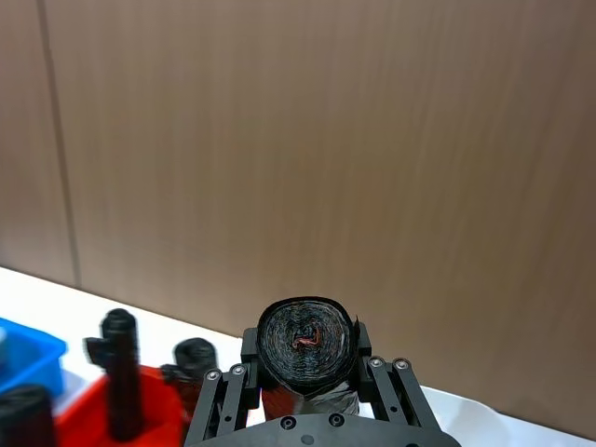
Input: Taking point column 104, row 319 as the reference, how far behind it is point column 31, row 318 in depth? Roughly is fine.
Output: around 223mm
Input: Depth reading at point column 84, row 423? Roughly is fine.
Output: around 395mm
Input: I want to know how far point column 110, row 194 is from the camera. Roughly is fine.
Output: around 605mm
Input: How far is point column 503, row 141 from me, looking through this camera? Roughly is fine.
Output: around 420mm
